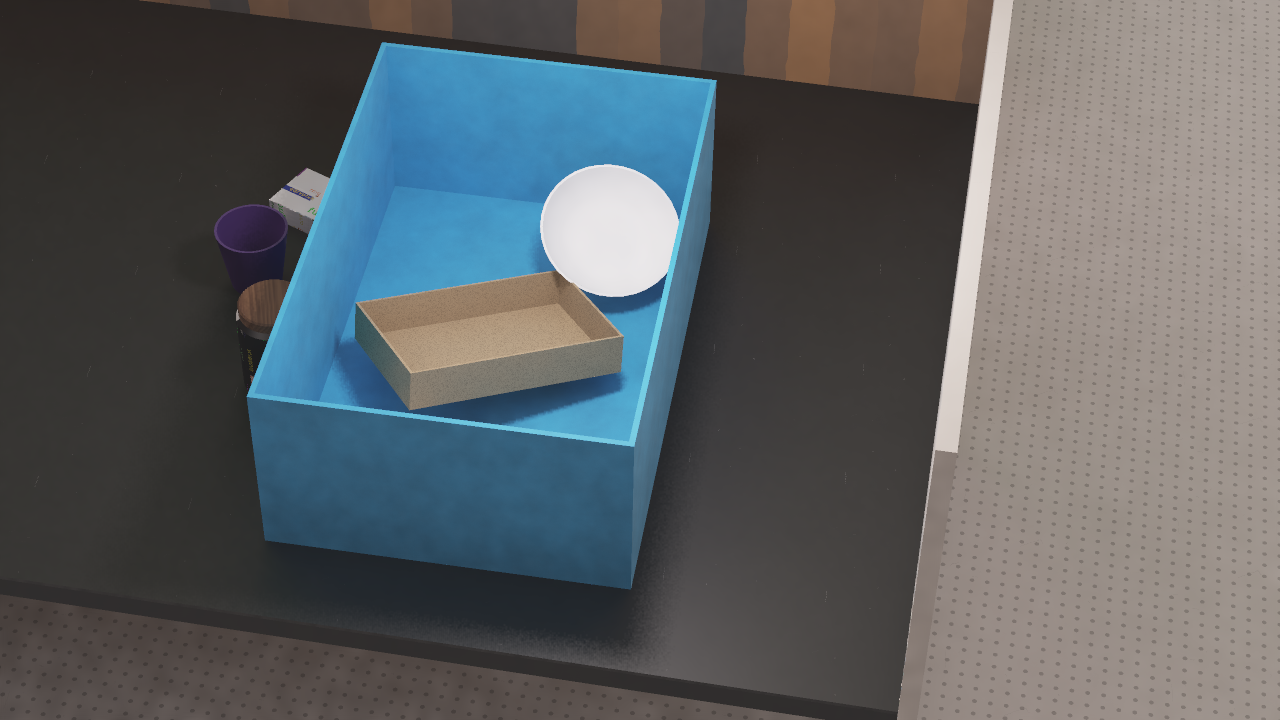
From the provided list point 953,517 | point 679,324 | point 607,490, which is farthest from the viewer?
point 953,517

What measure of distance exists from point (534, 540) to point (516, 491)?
7.5 cm

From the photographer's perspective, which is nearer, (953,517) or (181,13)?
(181,13)

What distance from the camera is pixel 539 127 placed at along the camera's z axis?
10.113ft

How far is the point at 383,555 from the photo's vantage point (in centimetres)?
275.4

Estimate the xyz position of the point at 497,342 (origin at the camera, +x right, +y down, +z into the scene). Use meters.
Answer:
(-0.163, -0.020, 2.941)

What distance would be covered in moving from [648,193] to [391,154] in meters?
0.331

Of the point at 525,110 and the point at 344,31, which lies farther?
the point at 344,31

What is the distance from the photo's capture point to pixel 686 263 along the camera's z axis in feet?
9.526

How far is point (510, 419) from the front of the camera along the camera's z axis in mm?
2900

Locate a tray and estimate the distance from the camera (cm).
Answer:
[487,338], 294.7 cm

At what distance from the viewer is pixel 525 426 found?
2.893m

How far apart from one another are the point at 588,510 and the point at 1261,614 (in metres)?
1.310

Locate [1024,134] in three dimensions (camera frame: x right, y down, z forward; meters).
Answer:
(0.645, -0.378, 4.306)

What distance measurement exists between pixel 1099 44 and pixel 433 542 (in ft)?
7.113

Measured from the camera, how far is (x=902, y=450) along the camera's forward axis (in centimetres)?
288.1

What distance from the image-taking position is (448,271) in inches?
121.05

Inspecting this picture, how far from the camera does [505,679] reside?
346.1cm
